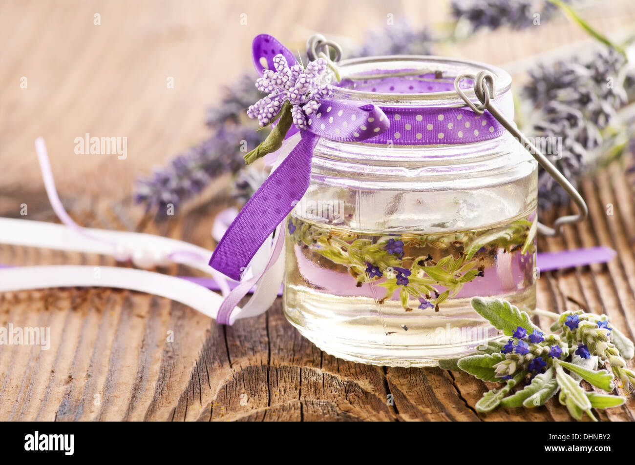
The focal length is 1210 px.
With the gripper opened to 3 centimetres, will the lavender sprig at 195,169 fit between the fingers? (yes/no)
Yes.

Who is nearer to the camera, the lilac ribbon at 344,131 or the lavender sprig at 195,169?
The lilac ribbon.

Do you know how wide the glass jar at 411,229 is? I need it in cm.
6.8 centimetres.

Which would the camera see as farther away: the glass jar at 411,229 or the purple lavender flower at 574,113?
The purple lavender flower.

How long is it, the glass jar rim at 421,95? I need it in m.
0.052 metres.

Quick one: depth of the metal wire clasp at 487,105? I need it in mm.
331 millimetres.

